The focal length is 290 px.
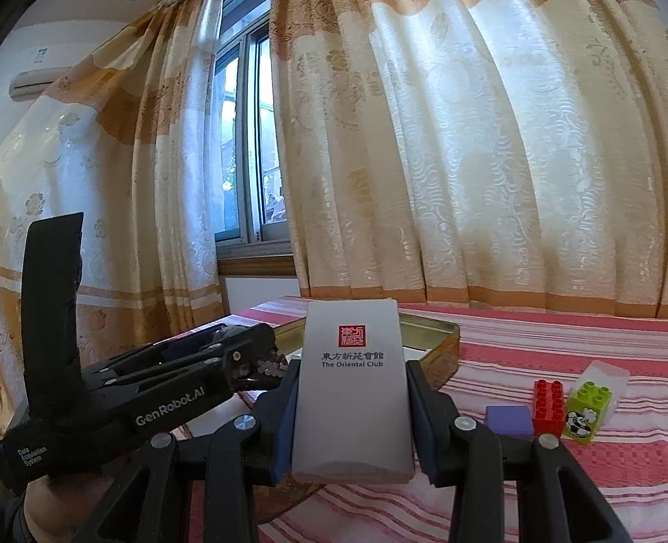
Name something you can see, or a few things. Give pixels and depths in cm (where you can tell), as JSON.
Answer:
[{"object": "striped bench cloth", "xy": [637, 474]}, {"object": "white box", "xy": [352, 388], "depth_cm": 9.8}]

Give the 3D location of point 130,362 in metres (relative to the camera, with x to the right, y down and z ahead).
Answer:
(-0.133, 0.055, 0.146)

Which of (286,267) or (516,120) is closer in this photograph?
(516,120)

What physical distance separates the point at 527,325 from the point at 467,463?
439mm

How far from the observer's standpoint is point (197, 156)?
904mm

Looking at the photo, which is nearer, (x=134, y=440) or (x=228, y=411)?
(x=134, y=440)

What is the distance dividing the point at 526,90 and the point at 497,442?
1.874 ft

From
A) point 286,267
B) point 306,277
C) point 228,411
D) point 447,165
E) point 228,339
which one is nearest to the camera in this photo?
point 228,339

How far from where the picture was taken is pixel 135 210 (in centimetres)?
96.7

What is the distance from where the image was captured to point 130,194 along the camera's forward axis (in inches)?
38.04

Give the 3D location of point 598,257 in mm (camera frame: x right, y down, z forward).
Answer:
(460, -36, 347)

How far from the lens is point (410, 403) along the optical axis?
9.4 cm

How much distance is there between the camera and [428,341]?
1.111ft

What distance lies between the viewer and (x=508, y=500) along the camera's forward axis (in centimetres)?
11.4

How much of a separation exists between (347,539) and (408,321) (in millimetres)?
280

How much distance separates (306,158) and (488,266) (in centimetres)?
46.4

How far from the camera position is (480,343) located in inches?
14.20

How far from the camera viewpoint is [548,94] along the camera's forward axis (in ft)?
1.08
